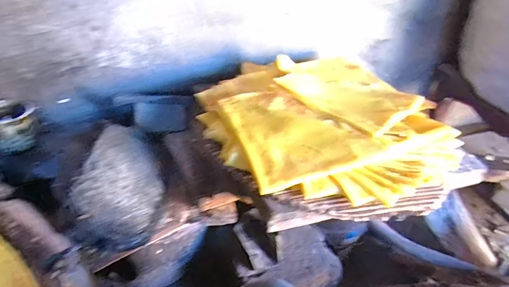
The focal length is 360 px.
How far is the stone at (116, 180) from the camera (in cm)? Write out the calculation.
Opposite edges: (116, 124), (116, 251)
Real size ≈ 23.4 cm
Size in pixels = 251 - 124 = 127 px
Distance from the camera = focal length * real size / size in pixels = 360 * 23.4 / 127 = 66.3 cm
